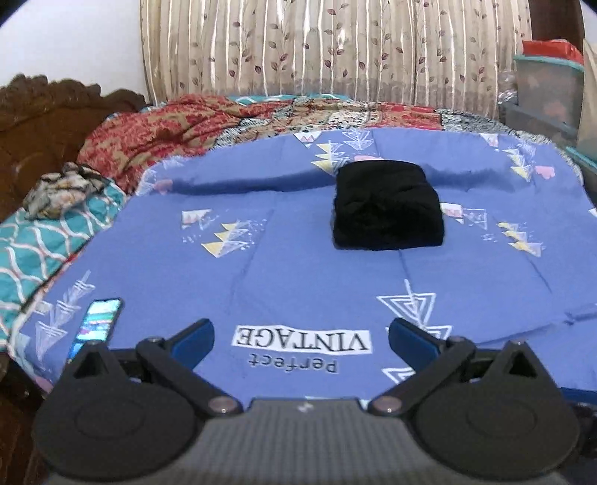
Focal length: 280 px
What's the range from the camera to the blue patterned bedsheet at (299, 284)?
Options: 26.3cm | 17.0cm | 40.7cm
40.7cm

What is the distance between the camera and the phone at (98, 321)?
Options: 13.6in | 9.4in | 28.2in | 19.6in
13.6in

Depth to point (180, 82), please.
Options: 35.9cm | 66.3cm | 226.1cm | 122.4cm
122.4cm

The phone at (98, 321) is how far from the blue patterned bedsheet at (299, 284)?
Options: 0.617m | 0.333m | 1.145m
0.333m

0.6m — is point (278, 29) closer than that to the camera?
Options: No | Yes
No

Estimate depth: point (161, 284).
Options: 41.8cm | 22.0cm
41.8cm

